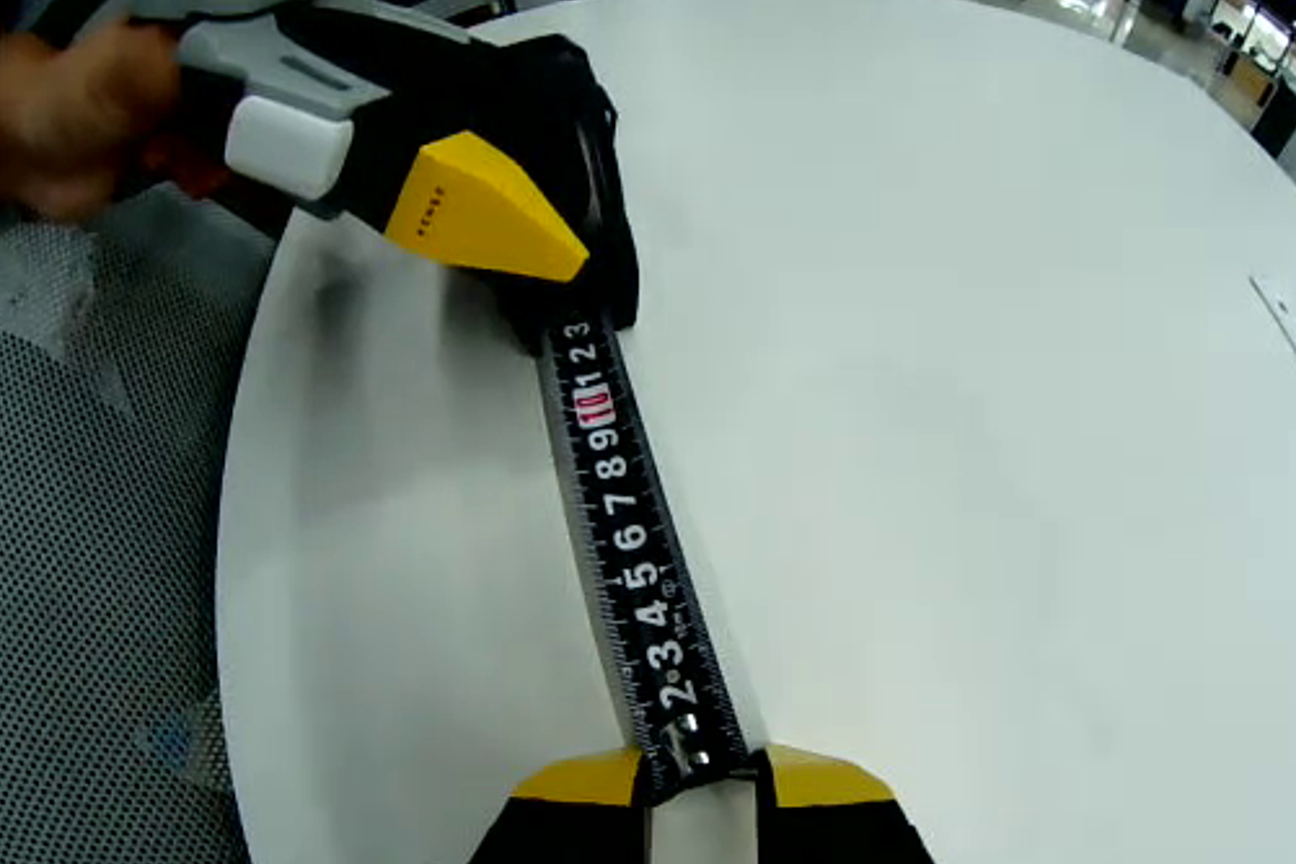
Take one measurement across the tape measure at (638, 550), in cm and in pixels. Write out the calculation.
Actual size ≈ 2.5 cm
Edge pixels: (579, 569), (675, 539)
Size in pixels = √((675 - 579)² + (569 - 539)²) = 101 px
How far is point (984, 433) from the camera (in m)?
0.157
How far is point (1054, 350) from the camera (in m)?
0.170
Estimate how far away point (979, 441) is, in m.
0.156
